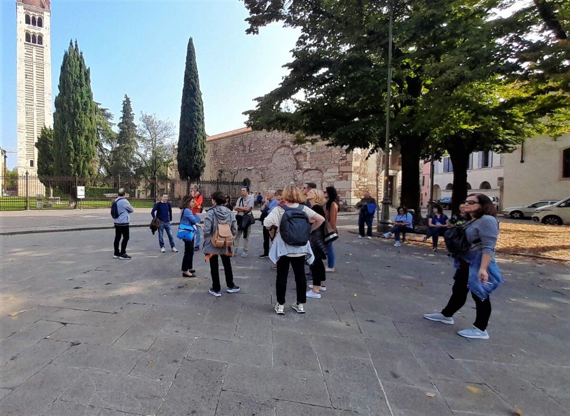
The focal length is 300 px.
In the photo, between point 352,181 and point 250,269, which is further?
point 352,181

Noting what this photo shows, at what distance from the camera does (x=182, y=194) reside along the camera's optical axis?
28.7m

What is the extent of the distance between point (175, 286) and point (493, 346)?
4.29 meters

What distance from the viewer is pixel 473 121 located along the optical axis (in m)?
9.59

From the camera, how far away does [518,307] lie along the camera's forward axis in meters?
4.31

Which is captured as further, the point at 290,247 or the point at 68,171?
the point at 68,171

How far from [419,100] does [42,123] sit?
69519mm

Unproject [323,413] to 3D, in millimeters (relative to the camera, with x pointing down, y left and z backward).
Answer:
(1452, -270, -2137)

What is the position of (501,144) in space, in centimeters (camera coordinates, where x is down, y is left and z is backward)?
(-280, -956, -1339)

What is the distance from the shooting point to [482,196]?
331cm

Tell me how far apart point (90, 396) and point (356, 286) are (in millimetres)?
3943

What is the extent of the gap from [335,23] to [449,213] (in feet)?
75.6

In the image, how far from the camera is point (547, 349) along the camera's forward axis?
3.13m

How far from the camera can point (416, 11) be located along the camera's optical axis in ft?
29.8

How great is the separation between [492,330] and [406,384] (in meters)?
1.79

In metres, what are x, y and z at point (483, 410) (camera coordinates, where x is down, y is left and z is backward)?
(1.48, -1.46, -2.22)

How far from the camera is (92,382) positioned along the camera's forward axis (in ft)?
7.80

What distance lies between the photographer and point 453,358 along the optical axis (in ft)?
9.61

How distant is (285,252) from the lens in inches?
147

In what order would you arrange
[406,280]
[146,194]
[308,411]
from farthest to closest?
[146,194]
[406,280]
[308,411]

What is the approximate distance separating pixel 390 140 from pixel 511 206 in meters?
19.2

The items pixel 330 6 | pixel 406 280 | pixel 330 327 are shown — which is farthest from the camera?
pixel 330 6

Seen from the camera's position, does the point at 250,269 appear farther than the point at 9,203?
No
